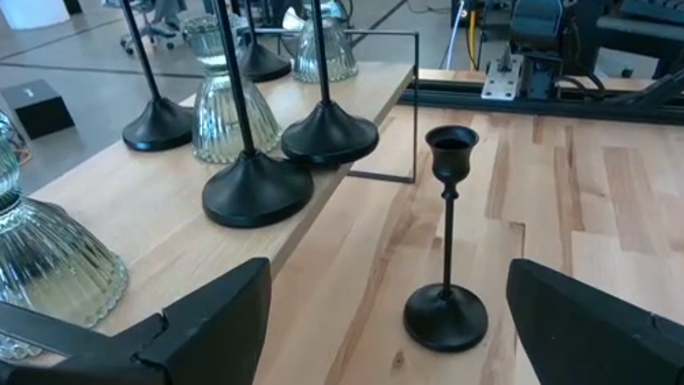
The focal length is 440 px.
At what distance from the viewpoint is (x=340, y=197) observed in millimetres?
519

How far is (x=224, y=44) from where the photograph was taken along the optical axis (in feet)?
0.731

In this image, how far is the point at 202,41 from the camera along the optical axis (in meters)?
0.291

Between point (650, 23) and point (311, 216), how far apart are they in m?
0.865

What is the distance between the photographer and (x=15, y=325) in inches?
5.90

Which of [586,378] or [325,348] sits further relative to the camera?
[325,348]

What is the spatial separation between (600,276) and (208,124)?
1.158ft

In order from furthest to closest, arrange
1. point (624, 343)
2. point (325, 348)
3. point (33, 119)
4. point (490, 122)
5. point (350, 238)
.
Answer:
point (33, 119), point (490, 122), point (350, 238), point (325, 348), point (624, 343)

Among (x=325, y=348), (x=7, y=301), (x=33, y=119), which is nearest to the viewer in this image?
(x=7, y=301)

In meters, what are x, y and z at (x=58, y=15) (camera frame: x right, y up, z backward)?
(-3.217, 2.004, -5.054)

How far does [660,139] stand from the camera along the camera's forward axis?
57.5 cm

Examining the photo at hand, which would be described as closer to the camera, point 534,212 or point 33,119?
point 534,212

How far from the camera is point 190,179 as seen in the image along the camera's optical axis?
0.299 metres

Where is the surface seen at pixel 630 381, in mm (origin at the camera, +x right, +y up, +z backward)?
(44, -29, -65)

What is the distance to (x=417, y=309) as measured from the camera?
357mm

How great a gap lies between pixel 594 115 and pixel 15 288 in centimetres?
69.5

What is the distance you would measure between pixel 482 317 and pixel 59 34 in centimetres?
576.3

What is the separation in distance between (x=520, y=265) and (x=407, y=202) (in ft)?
1.320

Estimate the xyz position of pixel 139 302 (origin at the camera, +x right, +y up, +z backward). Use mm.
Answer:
(-94, -51, -206)

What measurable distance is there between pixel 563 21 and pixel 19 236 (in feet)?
2.103

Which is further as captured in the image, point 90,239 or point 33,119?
point 33,119

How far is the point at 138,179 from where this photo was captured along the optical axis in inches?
12.00

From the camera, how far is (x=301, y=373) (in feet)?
1.079
